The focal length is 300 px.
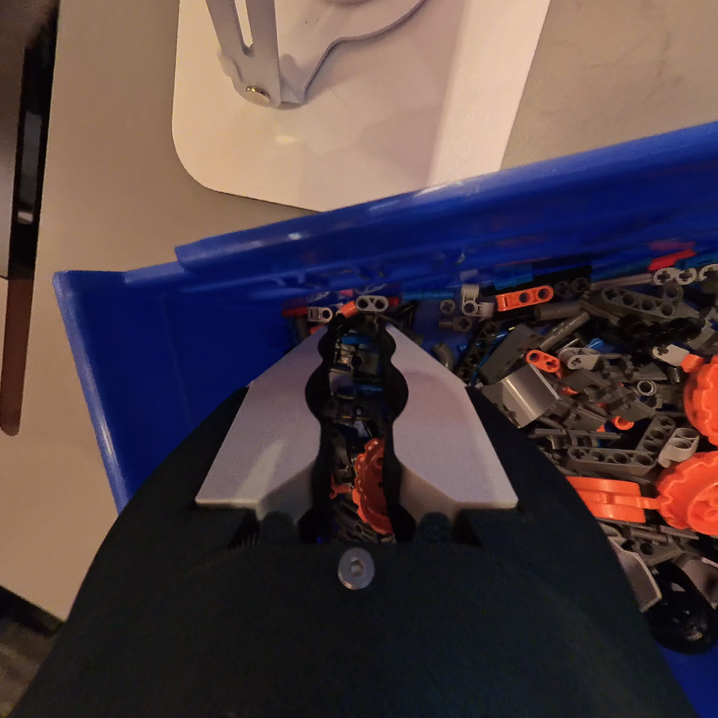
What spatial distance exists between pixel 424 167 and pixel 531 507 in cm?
14.7

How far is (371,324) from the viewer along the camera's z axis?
15.2 cm

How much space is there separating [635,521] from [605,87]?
0.188 m

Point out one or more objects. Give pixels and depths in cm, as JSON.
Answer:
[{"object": "bin", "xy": [163, 349], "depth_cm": 9.7}]

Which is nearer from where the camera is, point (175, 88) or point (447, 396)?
point (447, 396)

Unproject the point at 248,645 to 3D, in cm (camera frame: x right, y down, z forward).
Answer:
(-1.5, 3.9, 4.1)

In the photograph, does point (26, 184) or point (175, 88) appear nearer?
point (175, 88)

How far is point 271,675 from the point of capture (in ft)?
0.128

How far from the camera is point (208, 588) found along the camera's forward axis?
0.154 ft

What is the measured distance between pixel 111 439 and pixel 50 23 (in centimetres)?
24.6

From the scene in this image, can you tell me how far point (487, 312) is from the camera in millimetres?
143

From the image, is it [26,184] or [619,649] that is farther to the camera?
[26,184]

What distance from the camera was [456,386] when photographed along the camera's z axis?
9.4 cm

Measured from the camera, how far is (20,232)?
0.195 metres

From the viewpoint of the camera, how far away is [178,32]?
0.149 meters

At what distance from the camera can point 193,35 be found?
149 mm

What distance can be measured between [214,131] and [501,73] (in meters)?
0.140

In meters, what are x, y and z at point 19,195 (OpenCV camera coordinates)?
(-0.214, -0.103, 0.190)
